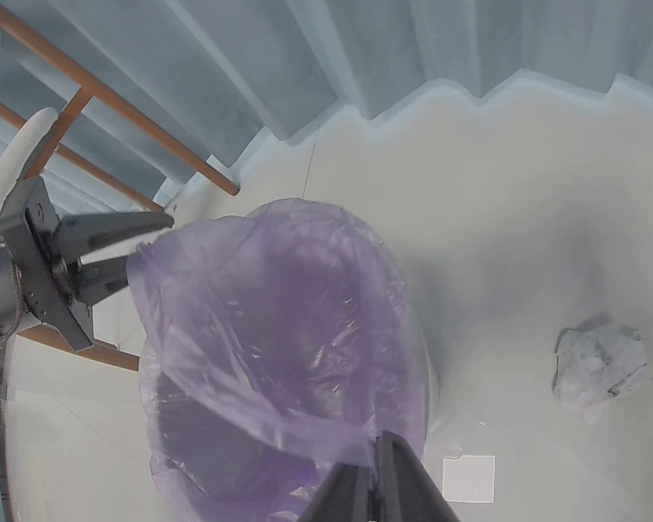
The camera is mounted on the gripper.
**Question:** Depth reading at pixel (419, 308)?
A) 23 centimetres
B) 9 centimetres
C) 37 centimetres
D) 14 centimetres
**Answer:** C) 37 centimetres

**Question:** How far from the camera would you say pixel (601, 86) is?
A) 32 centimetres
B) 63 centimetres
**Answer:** A) 32 centimetres

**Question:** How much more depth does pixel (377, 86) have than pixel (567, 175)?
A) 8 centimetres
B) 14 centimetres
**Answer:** B) 14 centimetres

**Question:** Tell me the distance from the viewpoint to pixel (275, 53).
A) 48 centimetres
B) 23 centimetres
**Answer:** A) 48 centimetres

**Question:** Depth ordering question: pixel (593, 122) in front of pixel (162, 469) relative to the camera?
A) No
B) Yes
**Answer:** A) No

